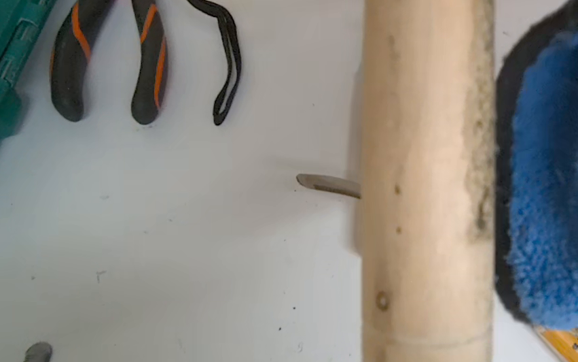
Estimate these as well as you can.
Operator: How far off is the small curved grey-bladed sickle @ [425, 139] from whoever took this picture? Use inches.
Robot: 2.5
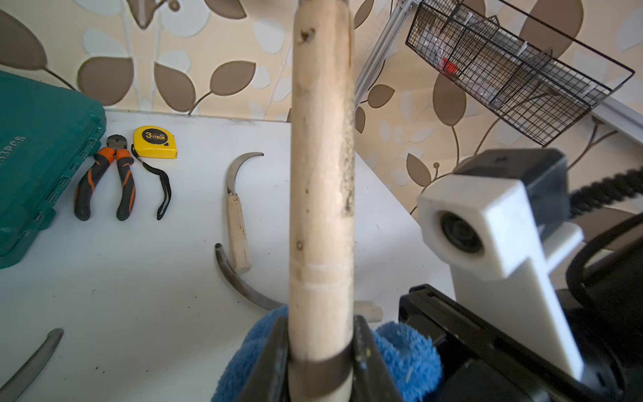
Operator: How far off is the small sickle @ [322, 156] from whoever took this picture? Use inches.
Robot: 2.8
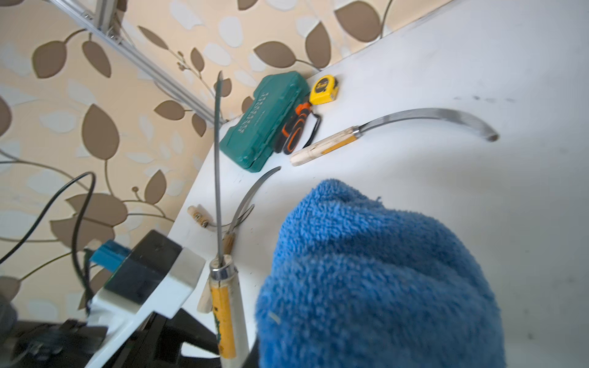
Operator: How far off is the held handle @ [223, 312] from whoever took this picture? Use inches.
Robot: 6.7
